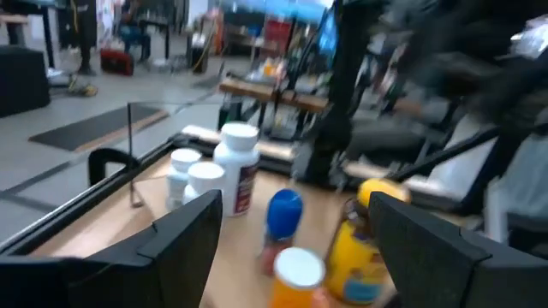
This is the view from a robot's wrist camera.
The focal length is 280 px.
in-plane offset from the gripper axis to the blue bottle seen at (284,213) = 0.1 cm left, 11.5 cm down
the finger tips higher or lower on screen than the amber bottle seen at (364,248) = higher
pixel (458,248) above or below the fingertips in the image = below
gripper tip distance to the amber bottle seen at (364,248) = 22.9 cm
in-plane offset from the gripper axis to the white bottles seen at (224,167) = 8.3 cm left, 9.3 cm down
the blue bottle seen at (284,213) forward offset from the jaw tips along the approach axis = 18.0 cm
